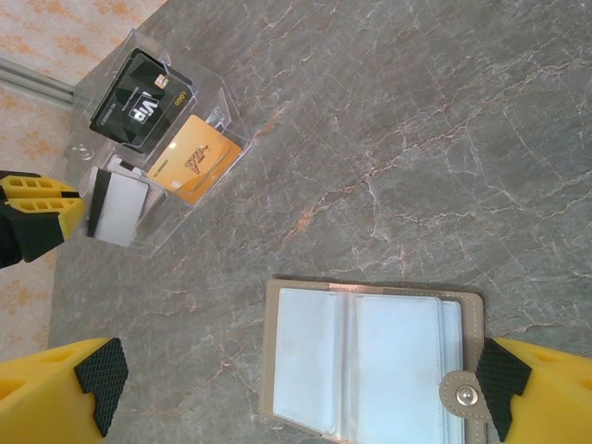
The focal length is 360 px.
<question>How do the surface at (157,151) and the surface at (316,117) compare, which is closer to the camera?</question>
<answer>surface at (316,117)</answer>
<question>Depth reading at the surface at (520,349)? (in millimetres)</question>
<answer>81</answer>
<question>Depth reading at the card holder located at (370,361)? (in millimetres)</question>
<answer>227</answer>
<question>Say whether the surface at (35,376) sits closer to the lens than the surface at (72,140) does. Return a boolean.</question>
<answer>True</answer>
